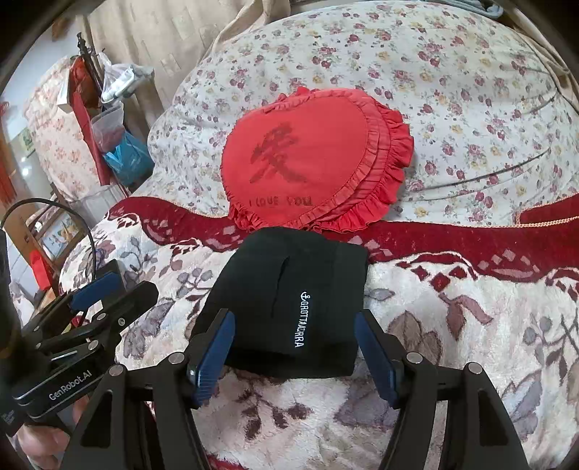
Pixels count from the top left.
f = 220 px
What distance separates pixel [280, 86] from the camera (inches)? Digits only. 17.2
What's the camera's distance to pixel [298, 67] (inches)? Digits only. 15.5
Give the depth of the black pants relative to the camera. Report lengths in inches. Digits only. 8.7
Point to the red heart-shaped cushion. [311, 159]
